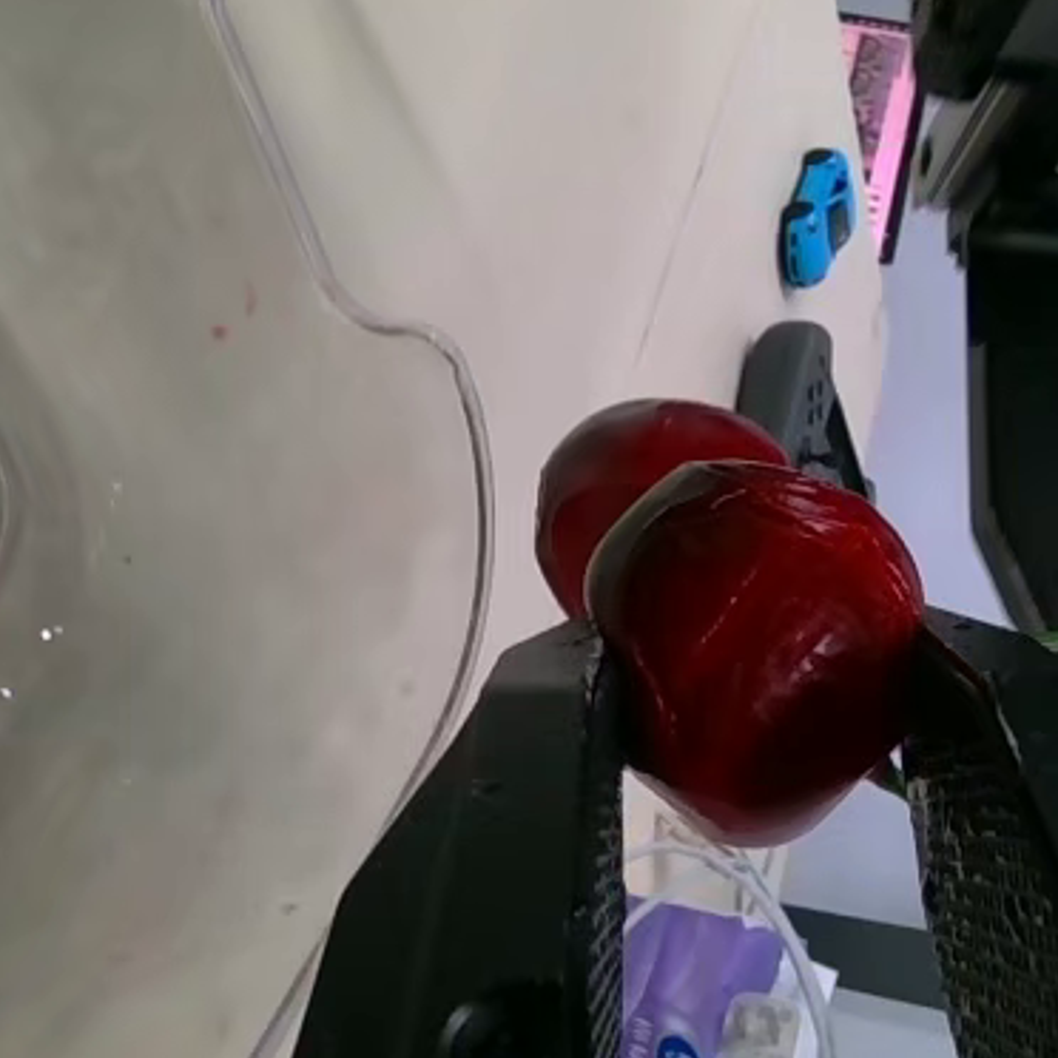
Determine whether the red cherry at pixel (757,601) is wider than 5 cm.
nope
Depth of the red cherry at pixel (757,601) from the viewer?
8 cm
